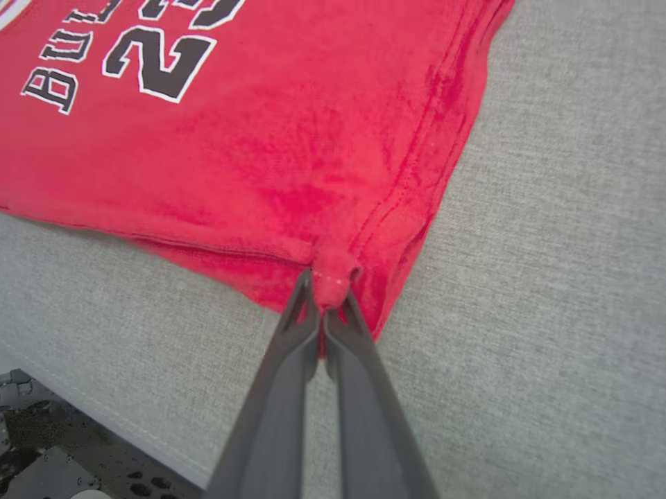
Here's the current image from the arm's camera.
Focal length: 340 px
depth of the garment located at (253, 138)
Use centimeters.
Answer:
around 16.2 cm
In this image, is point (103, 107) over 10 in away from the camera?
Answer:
no
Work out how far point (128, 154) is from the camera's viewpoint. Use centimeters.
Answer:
around 17.6 cm
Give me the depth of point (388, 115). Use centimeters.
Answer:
around 15.0 cm
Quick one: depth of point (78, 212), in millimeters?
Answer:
around 169 mm
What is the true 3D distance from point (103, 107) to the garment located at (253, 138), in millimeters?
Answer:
around 108 mm
